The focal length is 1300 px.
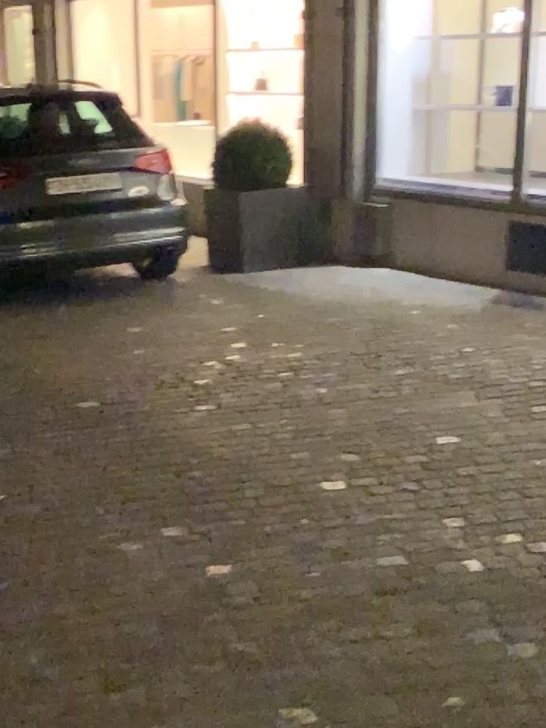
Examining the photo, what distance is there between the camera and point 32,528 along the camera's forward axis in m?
4.25

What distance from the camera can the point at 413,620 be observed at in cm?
342

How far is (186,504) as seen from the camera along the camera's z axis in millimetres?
4443

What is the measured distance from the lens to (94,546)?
4.07 m

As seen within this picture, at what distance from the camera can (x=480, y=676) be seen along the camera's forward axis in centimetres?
308
